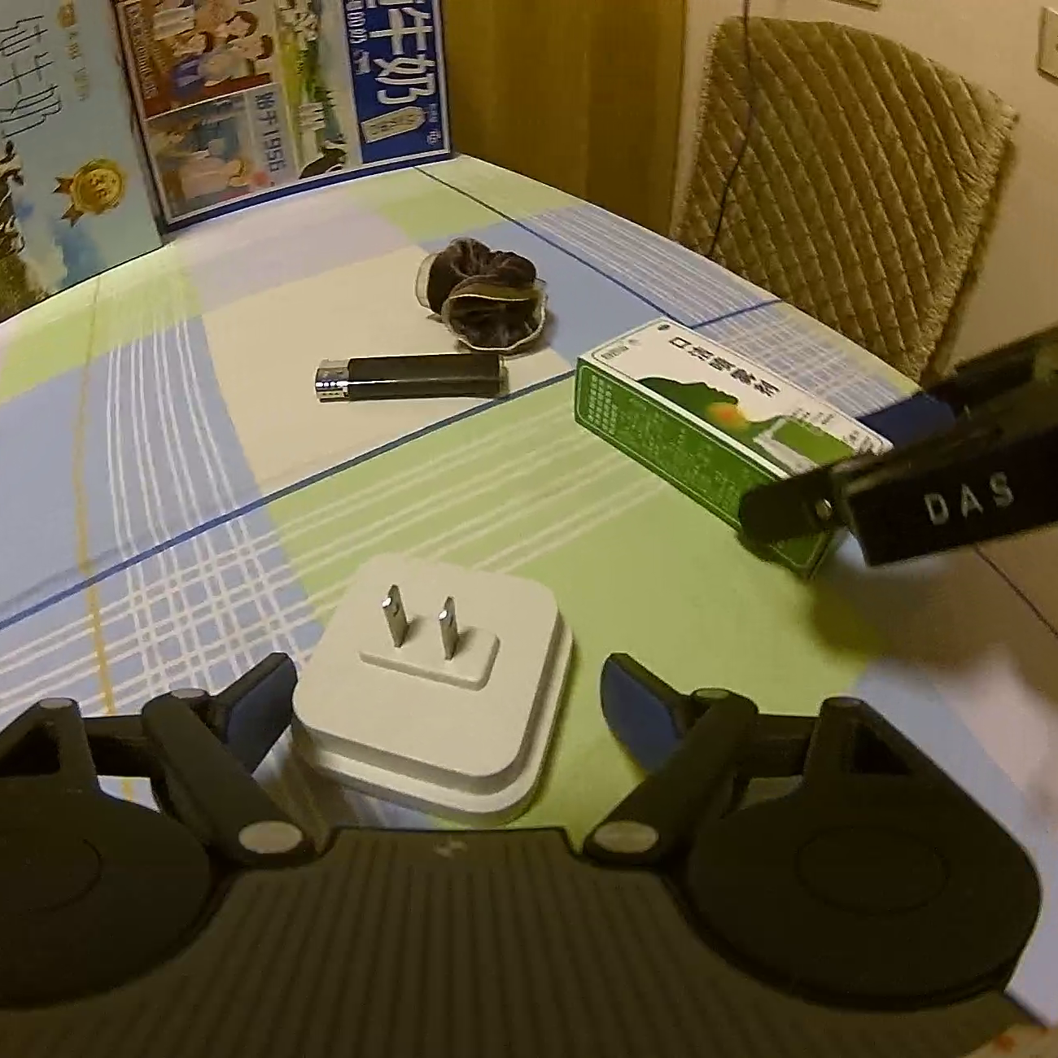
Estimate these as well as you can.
- distance from the dark scrunchie near (486, 298) to the black lighter near (413, 379): 5.1cm
- the dark scrunchie camera range: 25.8cm
- direct distance the quilted chair near (848, 188)–the white plug adapter near (506, 644): 72.8cm
- the white plug adapter - width: 6.1cm
- farther from camera (the black lighter vs the white plug adapter): the black lighter
